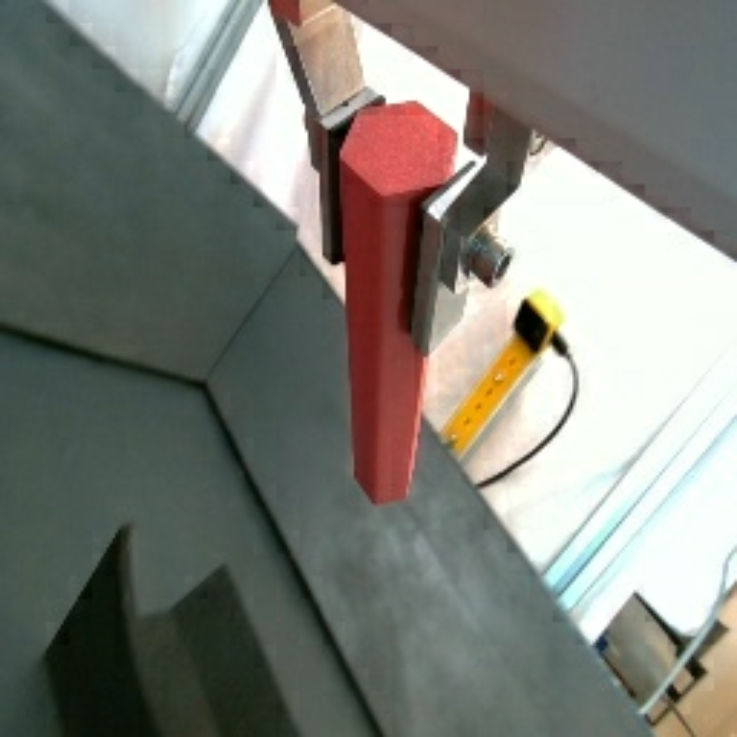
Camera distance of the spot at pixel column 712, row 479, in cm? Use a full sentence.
From where the picture was taken, the spot at pixel column 712, row 479 is about 47 centimeters away.
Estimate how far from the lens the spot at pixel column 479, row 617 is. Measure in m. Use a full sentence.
The spot at pixel column 479, row 617 appears at a camera distance of 0.43 meters.
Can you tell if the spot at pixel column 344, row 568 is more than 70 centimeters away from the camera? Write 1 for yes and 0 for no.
0
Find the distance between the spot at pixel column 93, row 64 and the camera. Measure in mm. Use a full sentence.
Looking through the camera, the spot at pixel column 93, row 64 is about 401 millimeters away.
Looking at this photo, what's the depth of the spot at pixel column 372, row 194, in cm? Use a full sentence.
Measured from the camera, the spot at pixel column 372, row 194 is 12 centimeters away.
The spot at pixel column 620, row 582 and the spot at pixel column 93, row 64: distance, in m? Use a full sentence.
distance from the spot at pixel column 620, row 582 to the spot at pixel column 93, row 64 is roughly 0.65 meters
